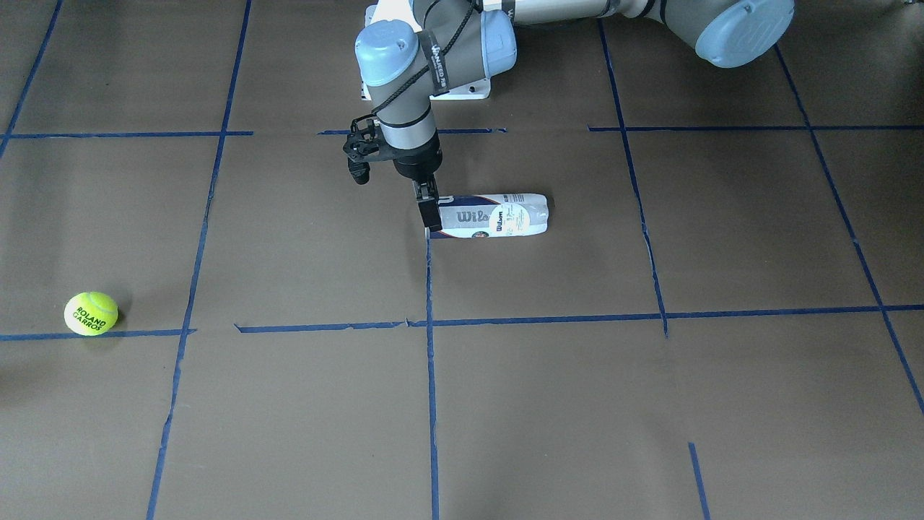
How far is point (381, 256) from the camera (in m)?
0.88
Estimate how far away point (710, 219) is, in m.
0.94
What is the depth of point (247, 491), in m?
0.72
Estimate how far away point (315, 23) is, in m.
1.10
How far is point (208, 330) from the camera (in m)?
0.81
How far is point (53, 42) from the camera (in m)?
1.04
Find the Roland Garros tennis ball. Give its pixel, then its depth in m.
(92, 313), 0.759 m
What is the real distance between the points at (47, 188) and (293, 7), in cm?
61.4
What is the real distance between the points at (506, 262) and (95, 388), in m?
0.68
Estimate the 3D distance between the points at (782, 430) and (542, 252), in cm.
47.1
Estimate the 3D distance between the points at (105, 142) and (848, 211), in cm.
143.9
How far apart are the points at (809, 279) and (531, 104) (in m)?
0.61
